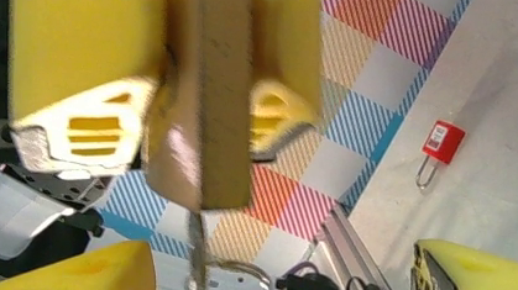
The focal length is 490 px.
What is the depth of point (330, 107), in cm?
78.2
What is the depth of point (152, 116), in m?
0.09
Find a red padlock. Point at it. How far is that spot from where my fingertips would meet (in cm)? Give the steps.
Where the fingertips would meet: at (281, 264), depth ≈ 9.3 cm
Red padlock: at (443, 142), depth ≈ 58.0 cm
Forward = object depth − fingertip depth = 58.0 − 9.3 = 48.7 cm
Right of the fingertips ≈ 20.1 cm
Down from the fingertips ≈ 3.8 cm
Distance = √(forward² + right² + down²) = √(48.7² + 20.1² + 3.8²) = 52.8 cm
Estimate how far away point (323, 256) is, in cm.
76.1
